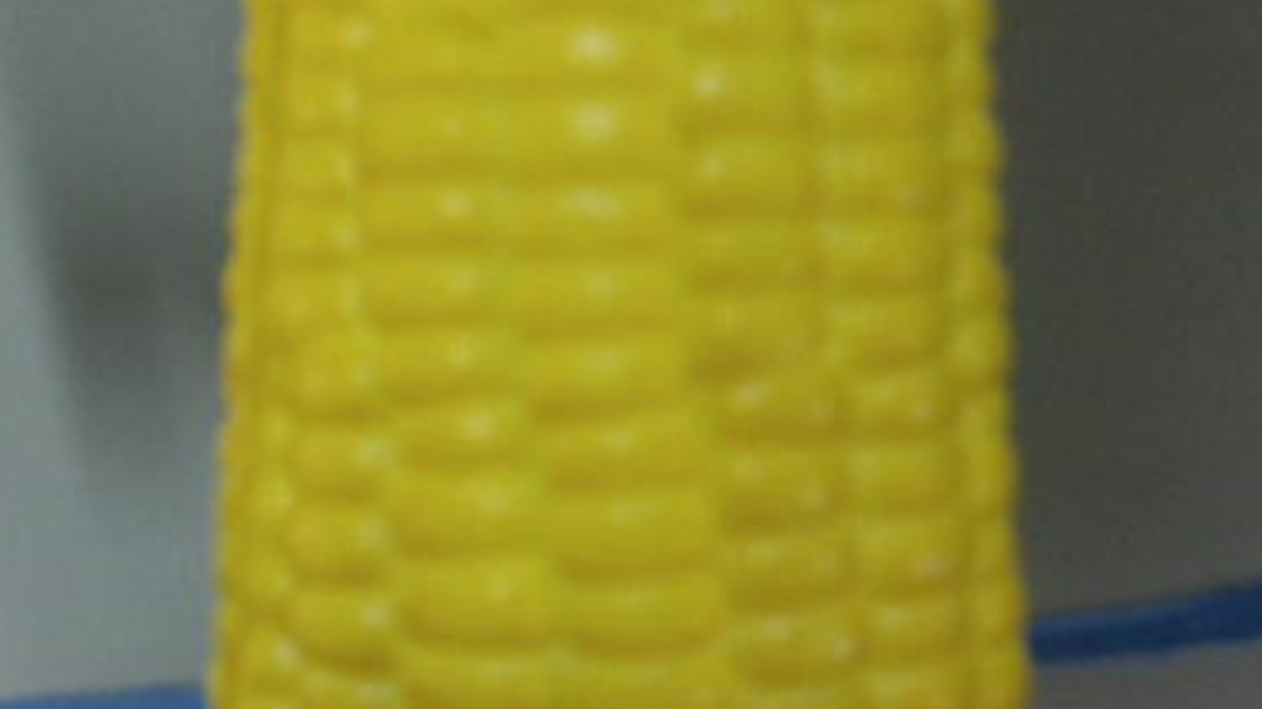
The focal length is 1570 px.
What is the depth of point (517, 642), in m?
0.096
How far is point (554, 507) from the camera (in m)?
0.096
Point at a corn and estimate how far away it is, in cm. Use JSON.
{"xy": [622, 666], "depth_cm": 9.6}
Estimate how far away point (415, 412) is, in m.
0.098
